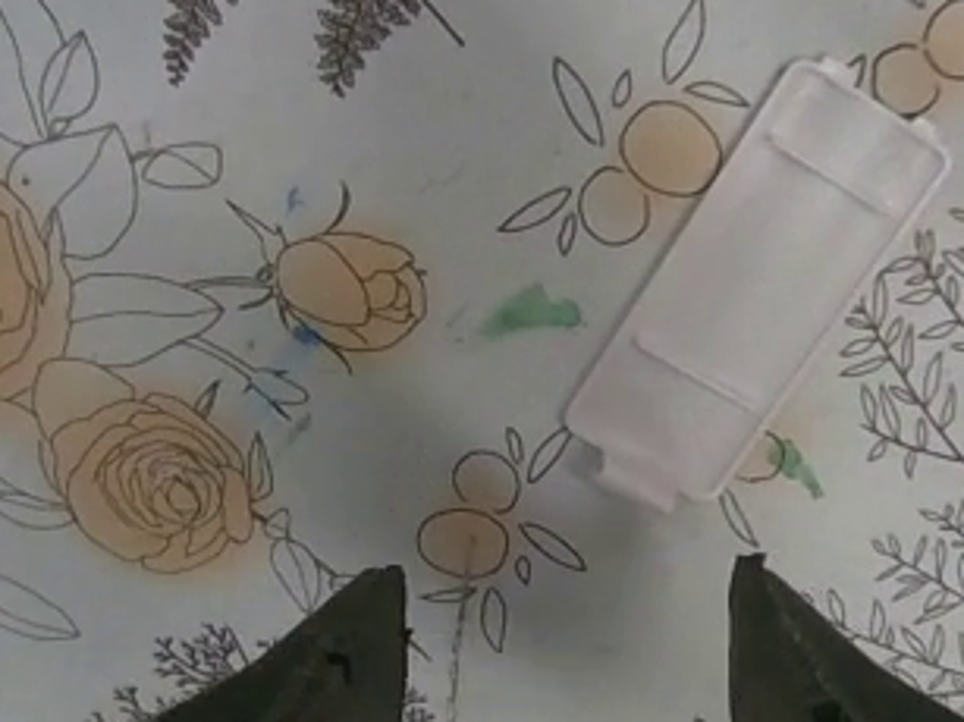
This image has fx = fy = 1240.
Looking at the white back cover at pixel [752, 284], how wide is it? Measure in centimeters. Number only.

2.4

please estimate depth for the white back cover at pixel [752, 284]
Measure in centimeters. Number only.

15.7

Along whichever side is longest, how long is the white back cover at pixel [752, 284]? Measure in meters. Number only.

0.061

